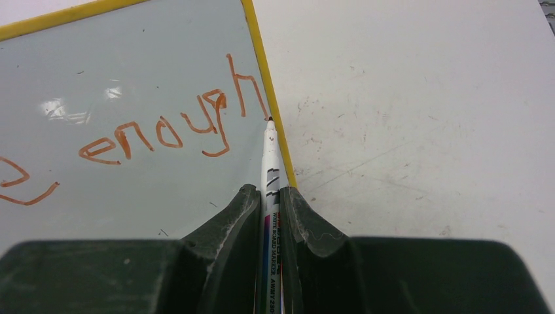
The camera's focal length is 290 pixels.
<question>The white marker at <269, 170>: less than 0.32 m from camera? Write 1 for yes and 0 for no.</question>
<answer>1</answer>
<question>Please identify which of the surface at <25, 106> and the surface at <344, 187> is nearest the camera. Answer in a sentence.</question>
<answer>The surface at <25, 106> sits closer.</answer>
<question>Which is at less depth: the surface at <315, 205> or the surface at <22, 59>? Answer in a sentence.</question>
<answer>Pretty sure it's the surface at <22, 59>.</answer>
<question>Which of the two, the surface at <406, 31> or the surface at <183, 121>, is further from the camera? Answer in a sentence.</question>
<answer>The surface at <406, 31> is the farther one.</answer>
<question>Tell me how far it is between the surface at <22, 59> and the white marker at <269, 170>. Measure in metres. Tell me briefly.</question>
<answer>About 0.137 m.</answer>
<question>Tell me if the surface at <310, 53> is beyond 0.3 m from the camera. Write 1 for yes and 0 for no.</question>
<answer>1</answer>
<question>Length of the straight line joining the surface at <344, 187> and the surface at <406, 31>, in metres? Tell me briefly.</question>
<answer>About 0.263 m, straight-line.</answer>
